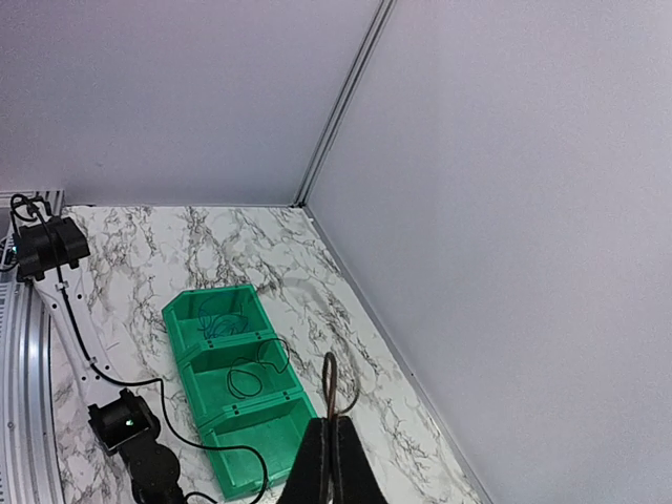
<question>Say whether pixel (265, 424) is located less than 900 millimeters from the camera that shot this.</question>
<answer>Yes.</answer>
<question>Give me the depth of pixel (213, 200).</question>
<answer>Close to 103.7 centimeters.</answer>
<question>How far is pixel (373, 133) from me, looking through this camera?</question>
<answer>Approximately 89.1 centimeters.</answer>
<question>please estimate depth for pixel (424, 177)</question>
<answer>Looks like 76.0 centimeters.</answer>
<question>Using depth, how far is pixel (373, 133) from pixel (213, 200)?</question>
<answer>Looks like 50.1 centimeters.</answer>
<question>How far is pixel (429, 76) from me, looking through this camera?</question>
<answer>Depth: 72.6 centimeters.</answer>
